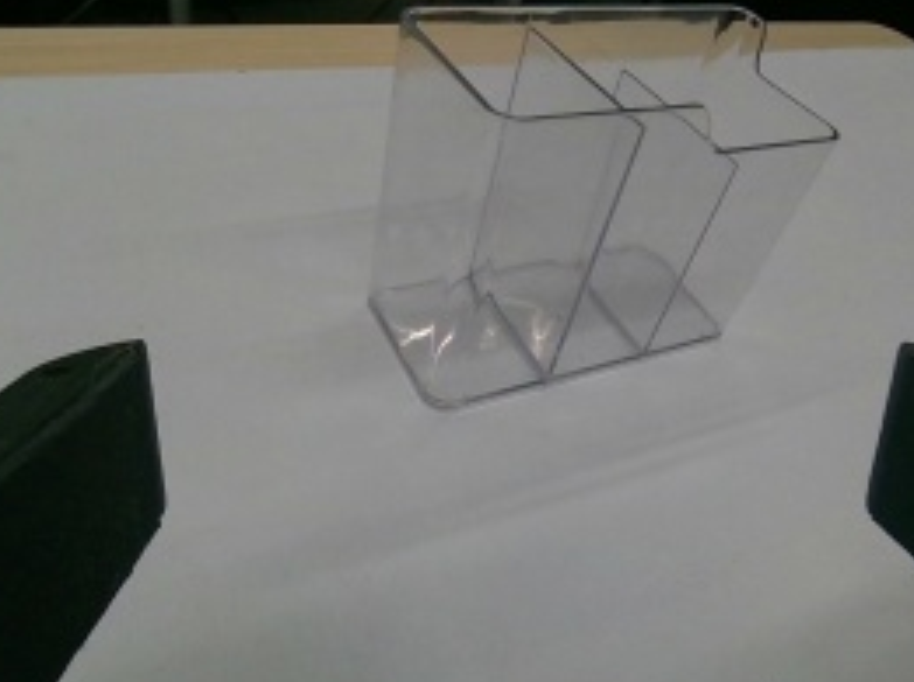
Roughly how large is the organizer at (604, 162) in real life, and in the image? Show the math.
Physical size ~ 13.2 cm
Edge pixels: (379, 208), (793, 208)
Apparent size = 793 - 379 = 414 px
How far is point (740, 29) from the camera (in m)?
0.252
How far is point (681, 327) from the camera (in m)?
0.269
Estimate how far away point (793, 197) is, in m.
0.243
